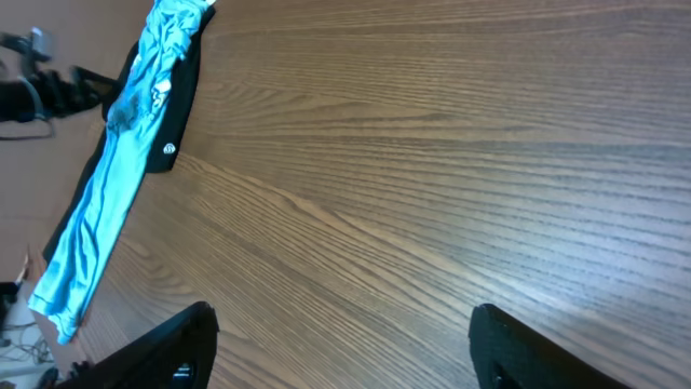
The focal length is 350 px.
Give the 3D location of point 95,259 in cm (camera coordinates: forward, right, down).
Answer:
(60.7, -43.2, 11.7)

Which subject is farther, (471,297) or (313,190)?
(313,190)

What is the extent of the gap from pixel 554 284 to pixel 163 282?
0.48 metres

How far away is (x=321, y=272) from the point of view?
35.1cm

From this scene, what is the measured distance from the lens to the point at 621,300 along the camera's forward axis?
0.723ft

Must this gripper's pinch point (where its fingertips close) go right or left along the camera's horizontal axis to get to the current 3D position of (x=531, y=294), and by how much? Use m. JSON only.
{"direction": "right", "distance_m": 0.135}

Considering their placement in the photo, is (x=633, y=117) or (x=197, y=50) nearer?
(x=633, y=117)

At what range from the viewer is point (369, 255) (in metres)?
0.33

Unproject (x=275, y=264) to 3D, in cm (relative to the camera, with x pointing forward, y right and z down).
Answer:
(38.8, -7.4, 7.9)

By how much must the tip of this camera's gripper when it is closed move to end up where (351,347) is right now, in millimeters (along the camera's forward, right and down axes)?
(218, 8, 103)

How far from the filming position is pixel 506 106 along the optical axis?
292 mm

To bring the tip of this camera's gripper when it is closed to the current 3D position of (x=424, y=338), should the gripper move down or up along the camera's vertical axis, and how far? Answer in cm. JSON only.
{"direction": "down", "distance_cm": 8.2}

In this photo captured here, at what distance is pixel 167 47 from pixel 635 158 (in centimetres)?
67.5

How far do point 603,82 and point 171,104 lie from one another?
60.2cm

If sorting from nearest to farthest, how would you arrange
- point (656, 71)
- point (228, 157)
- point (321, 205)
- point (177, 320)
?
point (177, 320) < point (656, 71) < point (321, 205) < point (228, 157)

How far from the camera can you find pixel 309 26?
1.517ft

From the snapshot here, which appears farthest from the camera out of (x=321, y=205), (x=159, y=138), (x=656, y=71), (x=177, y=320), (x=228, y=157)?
(x=159, y=138)

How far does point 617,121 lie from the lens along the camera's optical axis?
246 mm

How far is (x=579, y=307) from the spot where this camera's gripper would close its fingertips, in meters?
0.21

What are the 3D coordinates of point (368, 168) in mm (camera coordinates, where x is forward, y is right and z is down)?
(353, 26, -25)

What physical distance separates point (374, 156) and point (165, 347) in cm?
29.9

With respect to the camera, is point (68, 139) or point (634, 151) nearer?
point (634, 151)

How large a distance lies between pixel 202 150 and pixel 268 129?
135 mm

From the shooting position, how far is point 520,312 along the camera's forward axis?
0.25 metres

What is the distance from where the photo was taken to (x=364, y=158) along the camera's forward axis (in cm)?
35.8

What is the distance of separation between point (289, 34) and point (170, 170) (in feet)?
0.94

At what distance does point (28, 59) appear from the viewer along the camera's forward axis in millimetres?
518
